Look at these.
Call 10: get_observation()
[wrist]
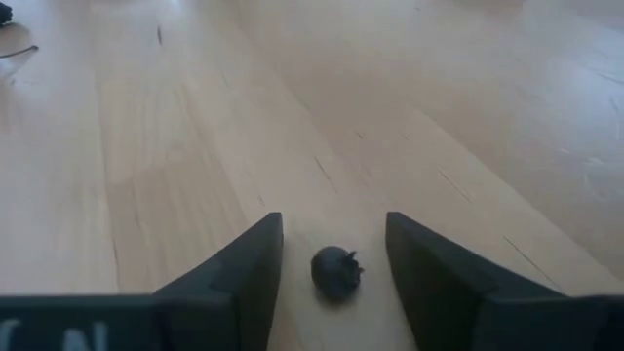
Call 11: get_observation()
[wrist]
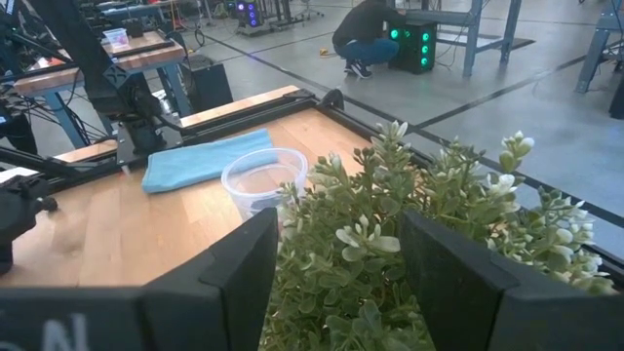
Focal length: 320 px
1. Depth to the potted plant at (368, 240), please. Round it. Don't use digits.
Eleven centimetres.
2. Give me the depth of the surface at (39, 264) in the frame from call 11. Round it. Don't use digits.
Forty-two centimetres.
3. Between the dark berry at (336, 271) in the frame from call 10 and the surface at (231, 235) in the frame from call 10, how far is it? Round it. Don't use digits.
Four centimetres.
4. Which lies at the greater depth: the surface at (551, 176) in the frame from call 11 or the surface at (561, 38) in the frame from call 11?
The surface at (561, 38) in the frame from call 11.
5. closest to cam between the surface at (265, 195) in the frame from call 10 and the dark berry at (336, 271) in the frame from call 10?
The dark berry at (336, 271) in the frame from call 10.
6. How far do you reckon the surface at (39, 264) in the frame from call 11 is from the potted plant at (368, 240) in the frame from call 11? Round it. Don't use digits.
Fifty centimetres.
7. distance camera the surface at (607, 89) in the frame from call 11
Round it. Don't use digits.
Two hundred forty-two centimetres.
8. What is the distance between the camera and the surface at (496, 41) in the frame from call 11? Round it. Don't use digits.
Three hundred fifteen centimetres.
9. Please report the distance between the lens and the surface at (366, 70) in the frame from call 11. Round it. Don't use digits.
Three hundred thirty-two centimetres.
